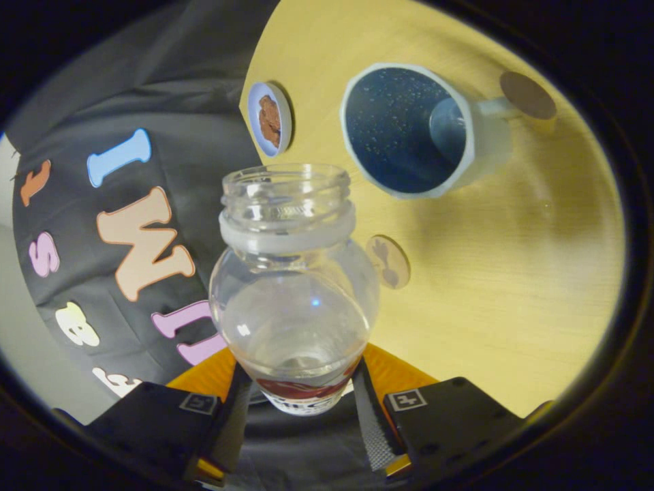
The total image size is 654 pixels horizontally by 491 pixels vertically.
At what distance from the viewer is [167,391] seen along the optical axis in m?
0.054

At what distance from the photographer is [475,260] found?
0.189m

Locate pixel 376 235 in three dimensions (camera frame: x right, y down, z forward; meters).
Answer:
(0.072, -0.017, 0.321)

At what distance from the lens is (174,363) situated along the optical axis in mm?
574

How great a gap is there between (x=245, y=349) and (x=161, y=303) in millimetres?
728

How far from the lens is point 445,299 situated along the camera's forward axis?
241 mm

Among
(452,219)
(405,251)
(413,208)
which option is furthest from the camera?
(405,251)

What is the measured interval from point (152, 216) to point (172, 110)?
0.479 m

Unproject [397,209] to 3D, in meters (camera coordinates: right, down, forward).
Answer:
(0.088, -0.051, 0.264)

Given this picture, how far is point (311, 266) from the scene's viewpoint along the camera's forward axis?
0.073 metres

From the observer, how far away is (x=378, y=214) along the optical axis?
300 millimetres

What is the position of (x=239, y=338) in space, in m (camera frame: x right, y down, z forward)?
(-0.031, 0.039, 0.070)

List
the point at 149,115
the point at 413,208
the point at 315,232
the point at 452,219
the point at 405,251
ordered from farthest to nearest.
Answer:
the point at 149,115, the point at 405,251, the point at 413,208, the point at 452,219, the point at 315,232

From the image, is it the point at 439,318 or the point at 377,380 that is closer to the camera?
the point at 377,380

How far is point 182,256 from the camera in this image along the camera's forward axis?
1.949 feet

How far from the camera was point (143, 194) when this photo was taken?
0.528 m

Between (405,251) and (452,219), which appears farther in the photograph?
(405,251)

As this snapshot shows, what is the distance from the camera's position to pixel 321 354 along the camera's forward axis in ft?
0.241

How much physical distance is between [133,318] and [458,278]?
2.951 ft

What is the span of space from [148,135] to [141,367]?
3.381 feet

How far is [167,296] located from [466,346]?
30.94 inches

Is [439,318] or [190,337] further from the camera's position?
[190,337]
